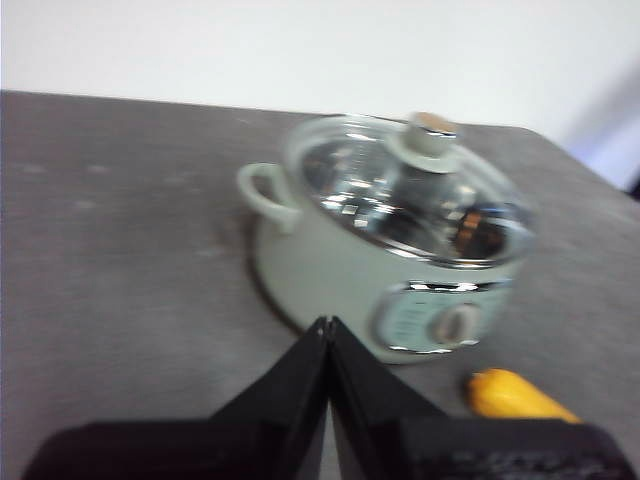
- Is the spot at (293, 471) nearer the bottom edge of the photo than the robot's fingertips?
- Yes.
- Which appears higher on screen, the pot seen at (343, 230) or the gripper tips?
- The pot seen at (343, 230).
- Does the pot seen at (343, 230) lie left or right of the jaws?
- Right.
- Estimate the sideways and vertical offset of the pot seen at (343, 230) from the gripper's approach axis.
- Right 1.2 centimeters, down 3.8 centimeters.
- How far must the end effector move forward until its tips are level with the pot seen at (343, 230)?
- 20.1 centimeters.
